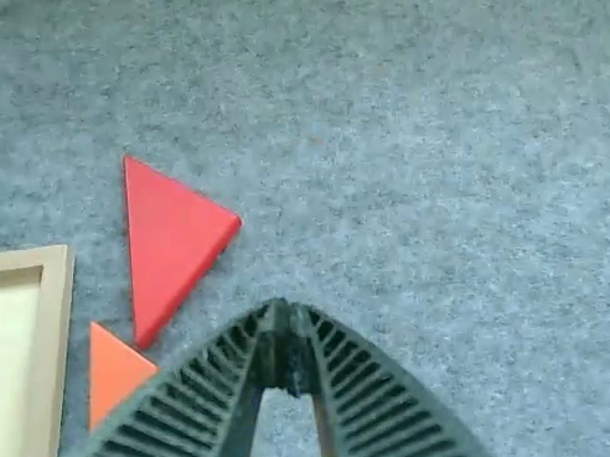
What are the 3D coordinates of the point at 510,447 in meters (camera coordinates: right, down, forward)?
(0.074, 0.079, 0.203)

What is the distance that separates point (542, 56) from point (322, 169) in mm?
138

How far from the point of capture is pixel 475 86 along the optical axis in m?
0.287

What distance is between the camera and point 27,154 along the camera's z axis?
0.281 meters

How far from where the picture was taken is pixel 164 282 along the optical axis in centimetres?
23.3

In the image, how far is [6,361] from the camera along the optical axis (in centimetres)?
22.8

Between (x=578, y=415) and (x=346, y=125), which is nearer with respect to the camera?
(x=578, y=415)

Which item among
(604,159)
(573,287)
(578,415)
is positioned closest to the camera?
(578,415)

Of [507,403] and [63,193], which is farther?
[63,193]

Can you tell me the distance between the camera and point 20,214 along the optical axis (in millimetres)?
264

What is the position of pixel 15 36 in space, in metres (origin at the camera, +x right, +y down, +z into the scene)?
(-0.166, -0.110, 0.325)

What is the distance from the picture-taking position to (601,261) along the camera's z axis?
0.768ft

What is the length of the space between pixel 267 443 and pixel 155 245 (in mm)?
93

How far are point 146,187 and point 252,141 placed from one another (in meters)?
0.056

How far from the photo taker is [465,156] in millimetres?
265

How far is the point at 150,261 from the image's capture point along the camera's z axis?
0.238 m

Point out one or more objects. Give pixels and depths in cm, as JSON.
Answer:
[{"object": "red triangle", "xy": [169, 235], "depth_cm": 24.4}]
